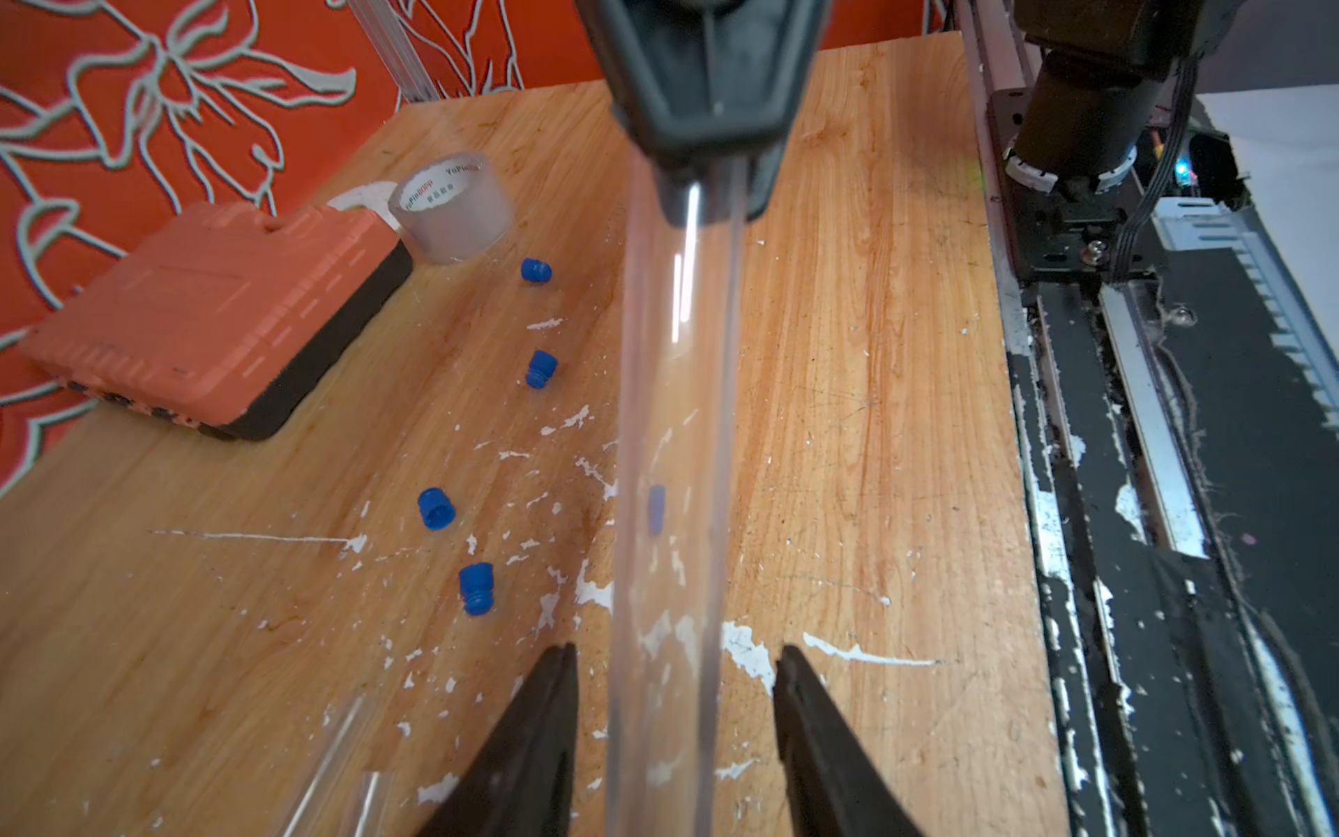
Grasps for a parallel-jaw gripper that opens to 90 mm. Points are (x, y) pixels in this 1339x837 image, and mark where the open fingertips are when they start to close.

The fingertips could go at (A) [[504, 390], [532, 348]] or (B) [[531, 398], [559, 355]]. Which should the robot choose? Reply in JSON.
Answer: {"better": "B", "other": "misses"}

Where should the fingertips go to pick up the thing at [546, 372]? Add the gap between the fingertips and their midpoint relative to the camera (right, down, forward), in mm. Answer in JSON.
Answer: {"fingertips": [[523, 370], [565, 382]], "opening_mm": 37, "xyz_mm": [-89, -18, 312]}

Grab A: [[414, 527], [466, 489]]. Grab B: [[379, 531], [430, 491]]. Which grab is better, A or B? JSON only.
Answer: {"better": "A", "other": "slips"}

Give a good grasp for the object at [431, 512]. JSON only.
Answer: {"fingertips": [[412, 545], [462, 481]]}

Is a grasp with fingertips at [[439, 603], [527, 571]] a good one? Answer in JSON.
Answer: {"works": true}

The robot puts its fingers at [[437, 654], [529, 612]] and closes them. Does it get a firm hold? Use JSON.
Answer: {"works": false, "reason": "misses"}

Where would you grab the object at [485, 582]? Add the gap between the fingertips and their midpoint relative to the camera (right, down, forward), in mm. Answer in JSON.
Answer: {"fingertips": [[451, 605], [516, 578]], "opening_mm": 35, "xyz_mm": [-98, 89, 238]}

